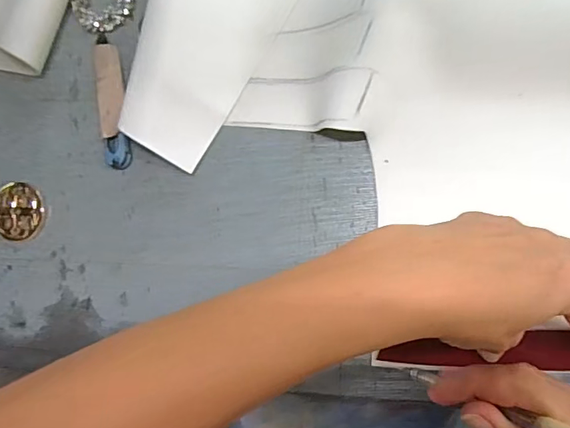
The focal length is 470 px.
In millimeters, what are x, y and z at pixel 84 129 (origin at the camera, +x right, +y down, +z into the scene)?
(-151, -62, 394)

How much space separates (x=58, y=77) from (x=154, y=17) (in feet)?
0.324

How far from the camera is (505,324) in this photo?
197 millimetres

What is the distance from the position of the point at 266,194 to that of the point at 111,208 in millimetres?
122

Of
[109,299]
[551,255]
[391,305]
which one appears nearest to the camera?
[391,305]

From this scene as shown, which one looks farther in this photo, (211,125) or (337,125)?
(211,125)

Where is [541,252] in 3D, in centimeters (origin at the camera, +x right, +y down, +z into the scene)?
(12.6, 1.9, 21.5)

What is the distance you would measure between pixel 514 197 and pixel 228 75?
22.1 centimetres

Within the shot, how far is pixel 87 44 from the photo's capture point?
0.398 meters

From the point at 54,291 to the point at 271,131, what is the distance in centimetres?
20.8

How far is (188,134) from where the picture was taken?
0.359 metres

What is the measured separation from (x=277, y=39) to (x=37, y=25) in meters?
0.184

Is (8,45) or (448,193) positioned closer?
(448,193)

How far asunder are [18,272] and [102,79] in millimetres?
163

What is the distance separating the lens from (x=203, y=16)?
0.360 m

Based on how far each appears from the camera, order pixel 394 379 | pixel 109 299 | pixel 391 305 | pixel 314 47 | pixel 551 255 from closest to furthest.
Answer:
1. pixel 391 305
2. pixel 551 255
3. pixel 394 379
4. pixel 314 47
5. pixel 109 299

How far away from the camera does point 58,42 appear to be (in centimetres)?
40.4

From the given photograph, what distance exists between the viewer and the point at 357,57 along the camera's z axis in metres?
0.308

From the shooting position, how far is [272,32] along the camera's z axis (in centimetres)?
35.7

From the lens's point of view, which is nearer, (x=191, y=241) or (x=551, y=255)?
(x=551, y=255)

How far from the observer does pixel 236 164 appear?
0.355 meters

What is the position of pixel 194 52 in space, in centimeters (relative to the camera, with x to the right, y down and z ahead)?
(-6.2, -11.3, 36.1)

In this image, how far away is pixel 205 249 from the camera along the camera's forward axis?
35.3 centimetres
